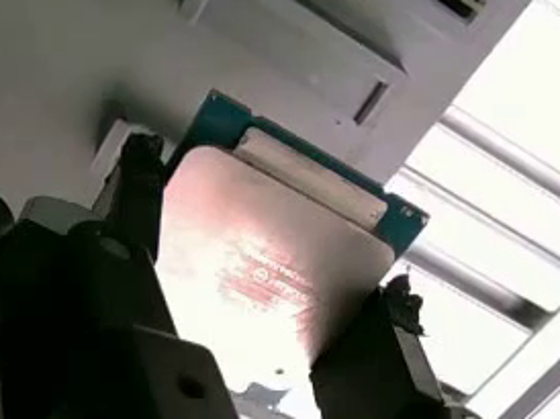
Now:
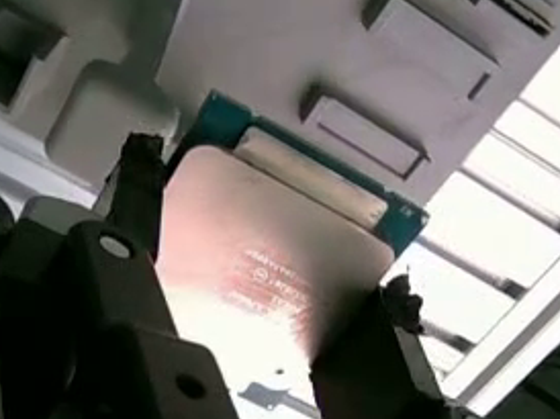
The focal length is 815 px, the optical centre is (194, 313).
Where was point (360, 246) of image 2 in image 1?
moved
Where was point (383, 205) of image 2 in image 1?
moved
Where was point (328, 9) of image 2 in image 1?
out of view
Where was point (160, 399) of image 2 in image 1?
on the gripper
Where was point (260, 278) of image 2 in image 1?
moved
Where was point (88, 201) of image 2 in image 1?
out of view
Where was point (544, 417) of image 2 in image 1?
out of view
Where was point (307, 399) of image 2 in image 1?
out of view
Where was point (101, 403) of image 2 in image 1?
on the gripper
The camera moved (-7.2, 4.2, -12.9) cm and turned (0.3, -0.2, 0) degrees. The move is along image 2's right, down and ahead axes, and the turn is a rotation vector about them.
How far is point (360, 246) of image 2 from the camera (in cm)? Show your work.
In image 1: it moved, so can't triangulate
Depth ≈ 14.1 cm
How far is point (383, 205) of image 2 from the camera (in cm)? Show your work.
In image 1: it moved, so can't triangulate
Depth ≈ 14.0 cm
